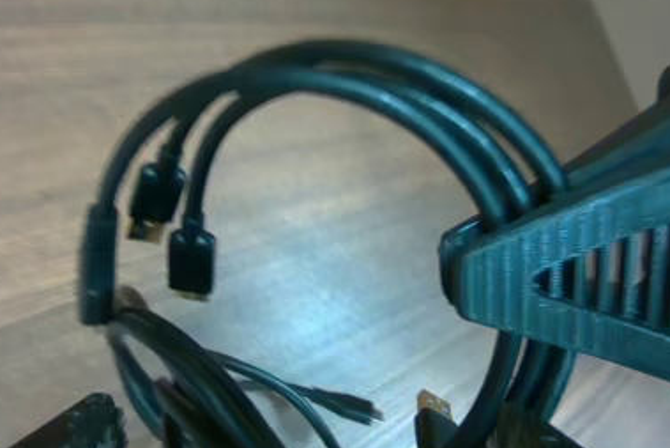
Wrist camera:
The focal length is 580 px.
[request] On which side, left or right, of the fingers is the small connector at pixel column 161, row 179?
[reply] Left, that's it.
[request] What is the remaining forward travel for the fingers to reach the small connector at pixel column 161, row 179?
[reply] Close to 3.5 in.
[request] In the camera on the hand, the small connector at pixel column 161, row 179 is how much up or down from the gripper center line?
[reply] It's 0.3 in up.
